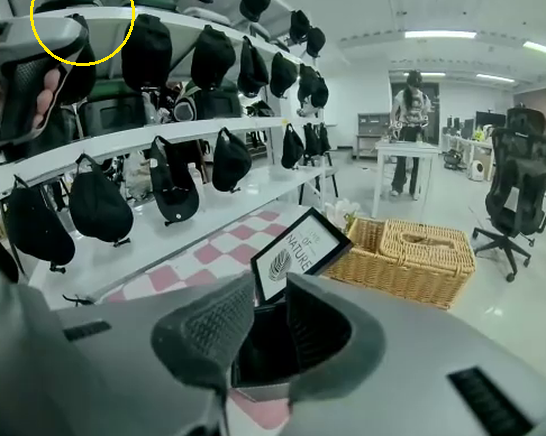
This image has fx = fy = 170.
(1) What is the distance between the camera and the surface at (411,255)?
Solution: 24.0 centimetres
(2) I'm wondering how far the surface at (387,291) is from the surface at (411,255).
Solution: 8.5 centimetres
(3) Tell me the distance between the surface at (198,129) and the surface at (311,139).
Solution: 78.3 centimetres
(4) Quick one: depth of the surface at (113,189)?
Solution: 32.2 centimetres
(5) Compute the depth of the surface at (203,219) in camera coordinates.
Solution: 70.8 centimetres
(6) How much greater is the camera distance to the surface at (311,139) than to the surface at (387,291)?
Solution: 76.9 centimetres
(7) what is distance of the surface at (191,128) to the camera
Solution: 49.0 centimetres
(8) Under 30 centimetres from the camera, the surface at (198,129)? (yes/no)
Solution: no
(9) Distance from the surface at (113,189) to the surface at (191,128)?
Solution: 31.8 centimetres
